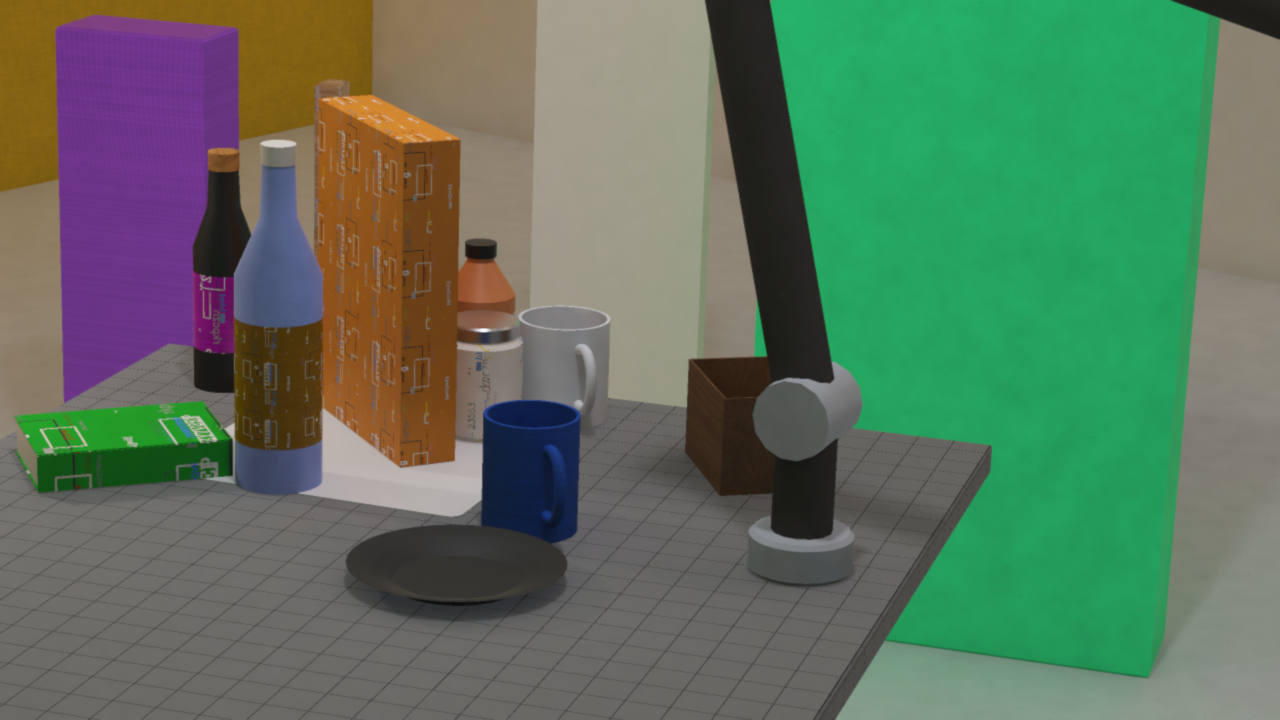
> Tell me how far into the scene the surface at <475, 207> sits, measured from the camera.
The range from the camera to the surface at <475, 207> is 6.16 meters.
> dist the plate near <456, 564> to the book near <123, 446>?
The book near <123, 446> lies at a distance from the plate near <456, 564> of about 0.35 meters.
> How far is the plate near <456, 564> from me, looking through this camera?
In camera coordinates, the plate near <456, 564> has a depth of 2.34 meters.
> How far is the surface at <475, 207> to the surface at <391, 346>?
The surface at <475, 207> and the surface at <391, 346> sit about 3.60 meters from each other.
